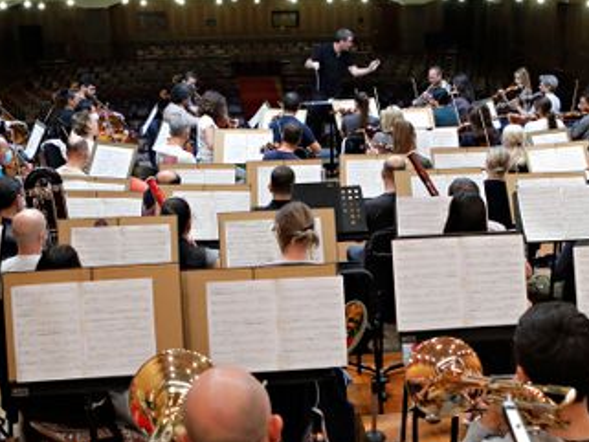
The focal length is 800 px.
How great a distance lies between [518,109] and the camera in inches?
499

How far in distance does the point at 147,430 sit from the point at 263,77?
18.2 meters

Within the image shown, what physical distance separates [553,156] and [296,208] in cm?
391

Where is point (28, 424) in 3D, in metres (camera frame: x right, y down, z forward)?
(-1.34, 1.03, 4.12)

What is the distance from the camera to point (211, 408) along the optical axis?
2245 mm

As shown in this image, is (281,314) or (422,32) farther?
(422,32)

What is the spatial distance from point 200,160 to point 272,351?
5.91 meters

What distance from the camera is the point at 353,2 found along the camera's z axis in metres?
22.6

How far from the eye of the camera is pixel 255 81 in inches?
813

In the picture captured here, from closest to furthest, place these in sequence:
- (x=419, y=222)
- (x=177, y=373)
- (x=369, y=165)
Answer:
(x=177, y=373)
(x=419, y=222)
(x=369, y=165)

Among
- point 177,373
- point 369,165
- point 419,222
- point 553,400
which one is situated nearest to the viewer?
point 553,400

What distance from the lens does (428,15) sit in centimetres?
2270

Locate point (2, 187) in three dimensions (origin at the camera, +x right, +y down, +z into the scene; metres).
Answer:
(-2.00, -0.22, 5.77)

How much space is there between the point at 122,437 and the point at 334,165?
7.32 metres

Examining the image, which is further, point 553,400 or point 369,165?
point 369,165

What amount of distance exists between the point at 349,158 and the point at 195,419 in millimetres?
5106

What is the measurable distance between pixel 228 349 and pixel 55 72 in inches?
751

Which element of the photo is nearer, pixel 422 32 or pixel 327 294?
pixel 327 294

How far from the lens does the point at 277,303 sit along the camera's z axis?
376cm

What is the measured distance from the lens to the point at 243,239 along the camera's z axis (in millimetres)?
5178

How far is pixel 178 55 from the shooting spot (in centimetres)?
2194

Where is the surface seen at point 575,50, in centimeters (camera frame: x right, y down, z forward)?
(637, -386, 1816)

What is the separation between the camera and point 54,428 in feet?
13.2
